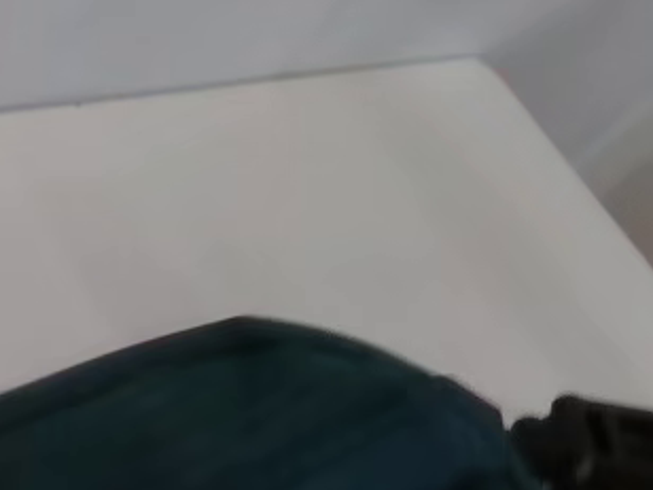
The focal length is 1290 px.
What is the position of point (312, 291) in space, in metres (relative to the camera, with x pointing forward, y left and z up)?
(0.585, 0.006, -0.021)

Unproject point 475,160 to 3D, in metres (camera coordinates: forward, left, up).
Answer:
(0.757, -0.088, 0.050)

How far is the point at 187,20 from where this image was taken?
548mm

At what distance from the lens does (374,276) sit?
2.040 ft

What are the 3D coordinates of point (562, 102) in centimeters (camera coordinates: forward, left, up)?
(109.9, -20.3, 12.2)

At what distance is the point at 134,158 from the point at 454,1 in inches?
9.72

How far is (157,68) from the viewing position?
0.572m

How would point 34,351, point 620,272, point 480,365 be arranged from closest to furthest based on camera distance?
point 34,351, point 480,365, point 620,272

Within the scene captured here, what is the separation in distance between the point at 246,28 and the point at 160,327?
0.158 meters

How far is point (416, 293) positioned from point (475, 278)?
0.182 feet

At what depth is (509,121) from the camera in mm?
815

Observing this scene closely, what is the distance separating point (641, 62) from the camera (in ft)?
3.756

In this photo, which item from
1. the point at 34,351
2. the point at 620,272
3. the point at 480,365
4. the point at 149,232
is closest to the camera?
the point at 34,351

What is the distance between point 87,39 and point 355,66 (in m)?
0.236

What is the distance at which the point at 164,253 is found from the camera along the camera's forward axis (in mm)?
535

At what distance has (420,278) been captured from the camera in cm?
64.6

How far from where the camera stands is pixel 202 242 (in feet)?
1.820

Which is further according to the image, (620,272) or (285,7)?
(620,272)

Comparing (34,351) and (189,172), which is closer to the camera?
(34,351)

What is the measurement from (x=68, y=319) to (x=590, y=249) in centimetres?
39.6

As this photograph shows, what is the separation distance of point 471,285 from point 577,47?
35.8 centimetres

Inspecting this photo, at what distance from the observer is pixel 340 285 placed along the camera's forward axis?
23.65 inches

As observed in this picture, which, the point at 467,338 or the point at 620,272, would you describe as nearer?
the point at 467,338
